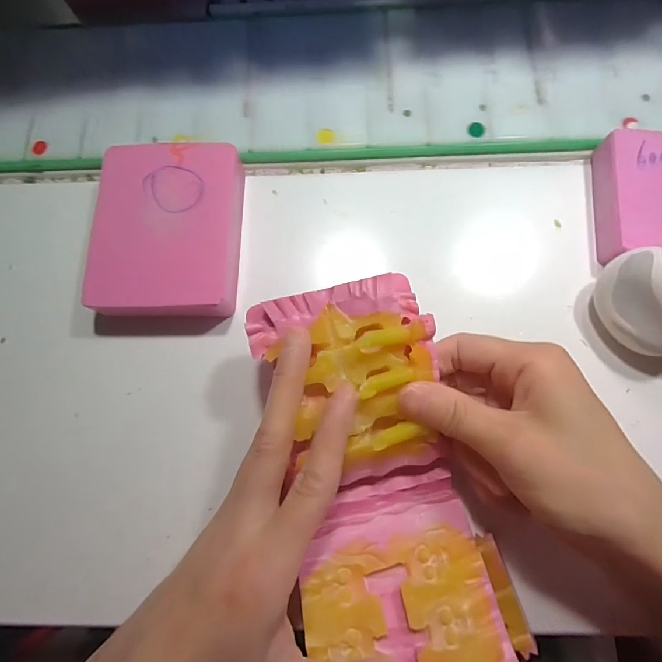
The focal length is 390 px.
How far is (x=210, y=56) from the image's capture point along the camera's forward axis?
0.904 feet

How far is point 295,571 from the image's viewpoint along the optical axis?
0.496 ft

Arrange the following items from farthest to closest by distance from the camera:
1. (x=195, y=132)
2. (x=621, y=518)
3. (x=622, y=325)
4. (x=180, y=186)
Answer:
(x=195, y=132), (x=180, y=186), (x=622, y=325), (x=621, y=518)

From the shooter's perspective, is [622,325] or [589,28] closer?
[622,325]

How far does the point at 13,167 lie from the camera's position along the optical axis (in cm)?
25.7

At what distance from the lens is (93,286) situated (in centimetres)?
21.1

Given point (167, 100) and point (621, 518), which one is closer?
point (621, 518)

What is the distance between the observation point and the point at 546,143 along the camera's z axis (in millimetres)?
241

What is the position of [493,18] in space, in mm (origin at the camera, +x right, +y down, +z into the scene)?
(113, -218, 263)

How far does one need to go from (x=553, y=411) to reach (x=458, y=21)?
0.272 metres

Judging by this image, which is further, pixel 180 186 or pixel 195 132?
pixel 195 132

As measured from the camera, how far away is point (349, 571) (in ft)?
0.588

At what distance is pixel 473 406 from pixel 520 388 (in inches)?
0.80

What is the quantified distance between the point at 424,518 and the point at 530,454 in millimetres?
65

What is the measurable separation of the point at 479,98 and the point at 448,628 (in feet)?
0.947

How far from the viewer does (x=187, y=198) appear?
0.220 m

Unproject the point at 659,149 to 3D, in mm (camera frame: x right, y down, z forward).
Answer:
(189, -105, 220)

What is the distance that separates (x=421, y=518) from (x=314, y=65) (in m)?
0.284

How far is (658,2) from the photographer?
0.261 metres

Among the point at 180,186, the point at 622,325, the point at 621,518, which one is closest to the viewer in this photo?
the point at 621,518

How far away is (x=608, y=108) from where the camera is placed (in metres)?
0.243

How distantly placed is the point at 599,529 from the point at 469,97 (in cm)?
24.7

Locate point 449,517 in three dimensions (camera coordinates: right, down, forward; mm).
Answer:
(55, 86, 183)
